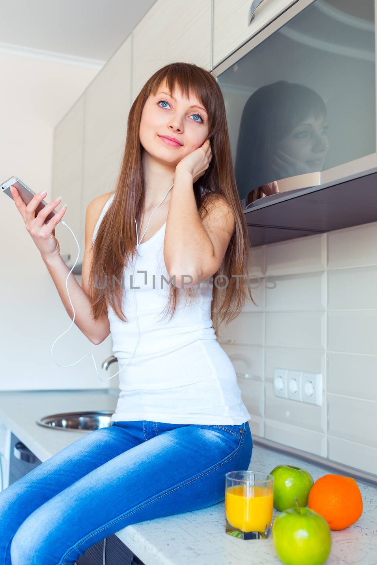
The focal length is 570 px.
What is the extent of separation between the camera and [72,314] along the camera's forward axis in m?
1.19

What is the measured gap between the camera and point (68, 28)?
2.46 metres

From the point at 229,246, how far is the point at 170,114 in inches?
11.5

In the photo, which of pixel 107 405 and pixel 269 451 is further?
pixel 107 405

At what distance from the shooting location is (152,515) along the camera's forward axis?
855 millimetres

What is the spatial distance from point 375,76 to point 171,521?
72 centimetres

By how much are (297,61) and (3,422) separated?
5.34ft

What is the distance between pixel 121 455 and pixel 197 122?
66cm

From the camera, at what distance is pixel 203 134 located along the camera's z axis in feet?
3.77

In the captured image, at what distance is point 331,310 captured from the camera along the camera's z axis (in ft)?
4.36

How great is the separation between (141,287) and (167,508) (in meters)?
0.40

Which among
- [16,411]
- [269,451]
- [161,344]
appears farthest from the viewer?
[16,411]

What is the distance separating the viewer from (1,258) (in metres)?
2.53

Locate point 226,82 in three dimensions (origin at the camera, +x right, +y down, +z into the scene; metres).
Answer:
(0.08, -0.44, 1.24)

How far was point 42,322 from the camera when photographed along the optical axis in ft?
8.51

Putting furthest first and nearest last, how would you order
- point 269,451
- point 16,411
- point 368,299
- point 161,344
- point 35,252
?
point 35,252
point 16,411
point 269,451
point 368,299
point 161,344

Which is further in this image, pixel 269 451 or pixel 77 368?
pixel 77 368

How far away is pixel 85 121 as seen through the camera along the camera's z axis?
2.31 metres

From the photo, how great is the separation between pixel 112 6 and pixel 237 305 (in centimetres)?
162

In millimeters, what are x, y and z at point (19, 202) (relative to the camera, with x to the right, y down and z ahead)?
(-338, -159, 1131)

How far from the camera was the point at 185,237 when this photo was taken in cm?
94

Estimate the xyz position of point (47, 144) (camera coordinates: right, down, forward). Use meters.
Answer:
(-0.67, -0.65, 2.68)

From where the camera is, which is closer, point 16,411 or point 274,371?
point 274,371
